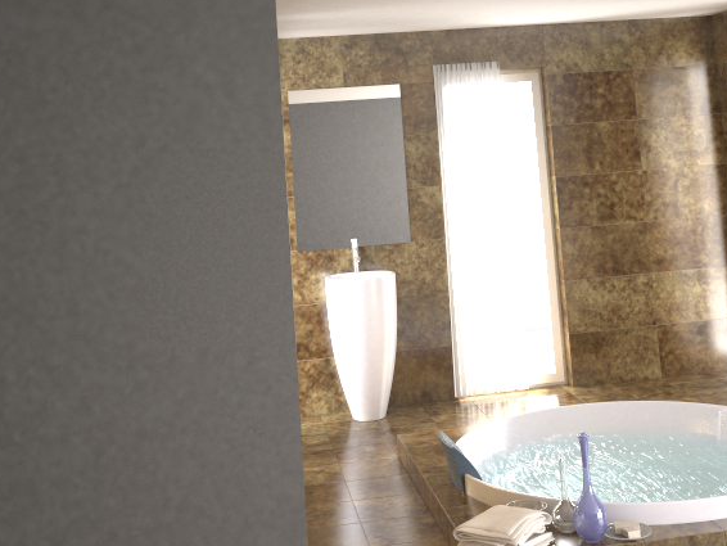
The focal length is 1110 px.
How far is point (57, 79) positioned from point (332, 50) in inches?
160

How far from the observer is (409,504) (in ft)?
18.8

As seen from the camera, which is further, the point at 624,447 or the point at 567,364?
the point at 567,364

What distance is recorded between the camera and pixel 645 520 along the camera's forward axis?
189 inches

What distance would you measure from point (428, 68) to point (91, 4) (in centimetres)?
424

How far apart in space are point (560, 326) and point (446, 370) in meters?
0.88

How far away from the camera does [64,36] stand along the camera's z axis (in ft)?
11.7

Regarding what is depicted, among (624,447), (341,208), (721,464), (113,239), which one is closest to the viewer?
(113,239)

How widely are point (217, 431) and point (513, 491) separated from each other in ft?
5.83

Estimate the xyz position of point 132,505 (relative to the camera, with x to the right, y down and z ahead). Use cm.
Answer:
(-72, 70, 376)

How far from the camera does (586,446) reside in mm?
4642

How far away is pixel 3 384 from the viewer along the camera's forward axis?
3.67 metres

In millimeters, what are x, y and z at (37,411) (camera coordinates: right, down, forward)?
(-1019, 415, 3689)

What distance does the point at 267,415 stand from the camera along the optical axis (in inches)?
149

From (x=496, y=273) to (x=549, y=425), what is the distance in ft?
5.06

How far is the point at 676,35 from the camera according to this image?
7751mm

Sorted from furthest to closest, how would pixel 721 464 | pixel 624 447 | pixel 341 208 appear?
pixel 341 208
pixel 624 447
pixel 721 464

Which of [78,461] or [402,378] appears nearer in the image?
[78,461]

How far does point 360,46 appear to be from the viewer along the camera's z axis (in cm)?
749

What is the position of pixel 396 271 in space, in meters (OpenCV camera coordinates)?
(0.22, -0.02, 7.67)

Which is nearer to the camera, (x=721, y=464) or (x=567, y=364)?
(x=721, y=464)

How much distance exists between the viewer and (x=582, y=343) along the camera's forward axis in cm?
788

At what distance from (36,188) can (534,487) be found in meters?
2.96
